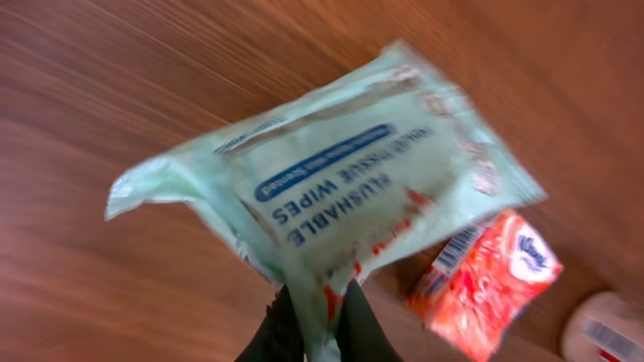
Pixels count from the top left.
[request] Tell which is farther away: the spot at (571, 202) or the spot at (217, 40). Reply in plain English.
[reply] It's the spot at (571, 202).
[request] Estimate depth: the spot at (50, 339). Use m. Reply in plain English.
[reply] Estimated at 0.139 m.
[request] From where this photo was taken, how far away is the spot at (267, 75) in m? Reply in plain English.
[reply] The camera is 0.141 m from the spot at (267, 75).
[request] Which is closest to the camera between the spot at (607, 117) and the spot at (100, 257)? Reply in plain English.
[reply] the spot at (100, 257)
